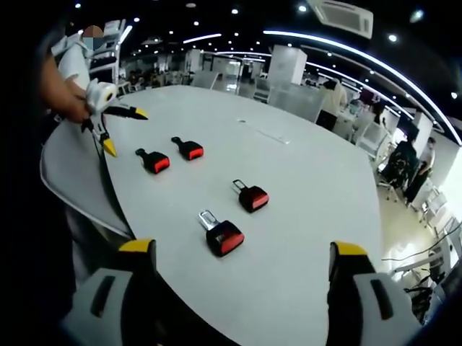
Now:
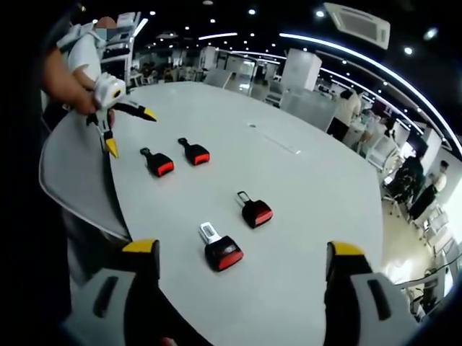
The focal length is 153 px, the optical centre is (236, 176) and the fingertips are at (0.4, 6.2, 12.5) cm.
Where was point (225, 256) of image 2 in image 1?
[226, 241]
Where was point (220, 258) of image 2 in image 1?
[222, 242]
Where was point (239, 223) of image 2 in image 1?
[236, 209]
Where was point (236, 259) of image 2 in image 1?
[237, 242]
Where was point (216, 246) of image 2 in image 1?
[216, 231]
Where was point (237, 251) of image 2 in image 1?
[238, 234]
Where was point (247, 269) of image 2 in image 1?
[248, 252]
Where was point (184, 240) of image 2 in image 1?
[184, 229]
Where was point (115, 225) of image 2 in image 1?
[116, 221]
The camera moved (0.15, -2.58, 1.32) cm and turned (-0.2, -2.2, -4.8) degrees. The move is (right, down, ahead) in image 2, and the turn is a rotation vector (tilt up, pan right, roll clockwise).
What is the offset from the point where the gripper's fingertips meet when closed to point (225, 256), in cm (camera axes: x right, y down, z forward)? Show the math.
In image 1: (226, 241)
Lens distortion: too large to triangulate
Depth ≈ 20.8 cm
Right of the camera ≈ -1.7 cm
Down from the camera ≈ 12.3 cm
From the fingertips = (right, down, depth) - fingertips = (-1.7, 12.3, 20.8) - (0.4, 6.2, 12.5) = (-2.1, 6.1, 8.3) cm
Between the fingers? no
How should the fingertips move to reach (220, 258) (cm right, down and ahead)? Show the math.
In image 1: (222, 242)
Lens distortion: too large to triangulate
Depth ≈ 20.5 cm
Right of the camera ≈ -2.5 cm
Down from the camera ≈ 12.3 cm
From the fingertips = (right, down, depth) - fingertips = (-2.5, 12.3, 20.5) - (0.4, 6.2, 12.5) = (-2.9, 6.1, 8.0) cm
Between the fingers? no
